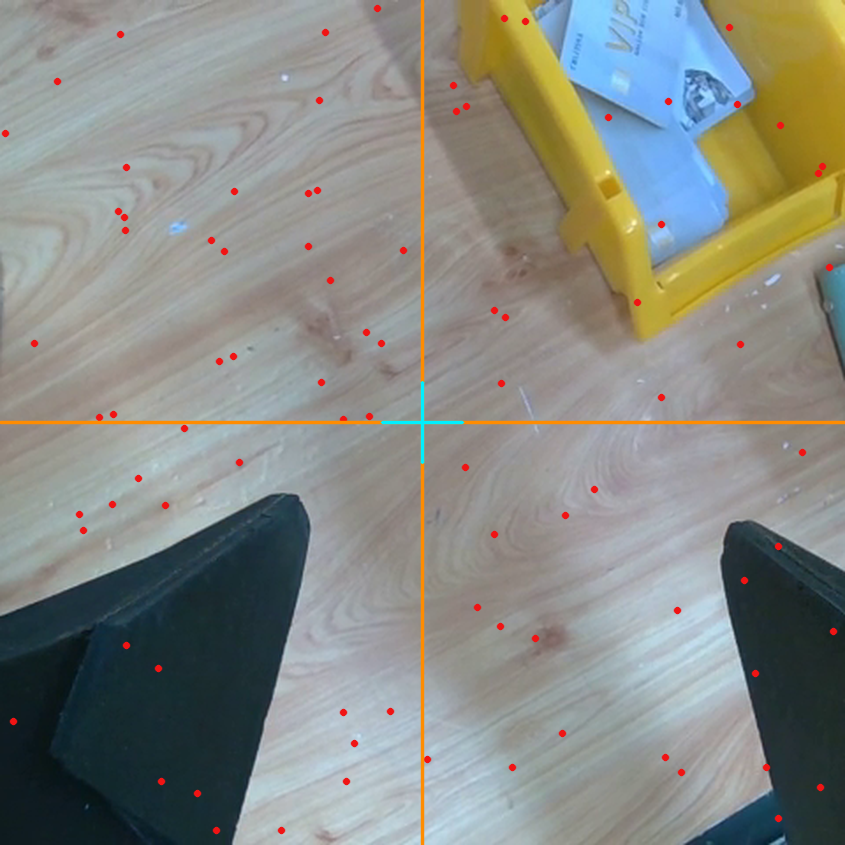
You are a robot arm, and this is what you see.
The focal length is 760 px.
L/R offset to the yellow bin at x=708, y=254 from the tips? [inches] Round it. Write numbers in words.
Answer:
Right: three inches.
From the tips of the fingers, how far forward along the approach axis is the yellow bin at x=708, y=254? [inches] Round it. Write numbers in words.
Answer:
Seven inches.
